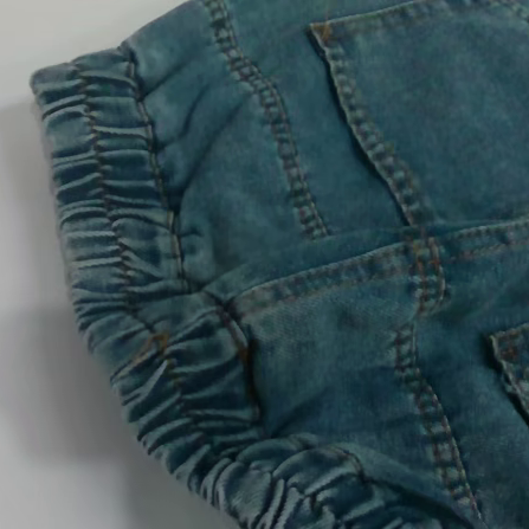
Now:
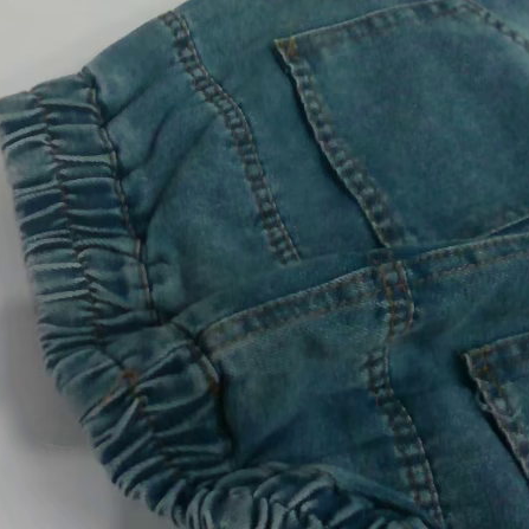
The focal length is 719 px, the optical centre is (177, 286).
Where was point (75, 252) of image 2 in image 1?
[109, 221]
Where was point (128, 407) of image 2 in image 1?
[157, 368]
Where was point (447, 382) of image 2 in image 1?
[473, 363]
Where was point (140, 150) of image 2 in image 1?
[175, 126]
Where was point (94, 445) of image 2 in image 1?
[122, 403]
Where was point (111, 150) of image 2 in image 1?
[147, 124]
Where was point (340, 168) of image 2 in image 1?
[371, 152]
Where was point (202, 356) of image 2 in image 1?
[232, 321]
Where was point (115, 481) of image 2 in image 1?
[140, 439]
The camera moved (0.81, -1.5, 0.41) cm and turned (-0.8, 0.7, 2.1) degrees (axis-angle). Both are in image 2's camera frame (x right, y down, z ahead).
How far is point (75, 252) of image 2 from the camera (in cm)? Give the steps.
Same point in image 1: (109, 221)
Lens distortion: small
With the camera's turn undone = (109, 221) rotated by (0.8, -0.7, -2.1) degrees = (98, 213)
Parallax in y = 213 − 252 = -39 px
Pixels from centre = 213 − 286 = -73 px
Depth = (focal length × move down − pixels from centre × move ahead) / parallax = (719 × (-1.5) − (-73) × 0.41) / (-39) = (-1078.5 − (-29.93)) / (-39) = -1048.57 / (-39) = 26.9 cm
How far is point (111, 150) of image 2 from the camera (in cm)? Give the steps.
Same point in image 1: (147, 124)
Lens distortion: small
With the camera's turn undone = (147, 124) rotated by (0.8, -0.7, -2.1) degrees = (132, 115)
Parallax in y = 115 − 150 = -35 px
Pixels from centre = 115 − 286 = -171 px
Depth = (focal length × move down − pixels from centre × move ahead) / parallax = (719 × (-1.5) − (-171) × 0.41) / (-35) = (-1078.5 − (-70.11)) / (-35) = -1008.39 / (-35) = 28.8 cm
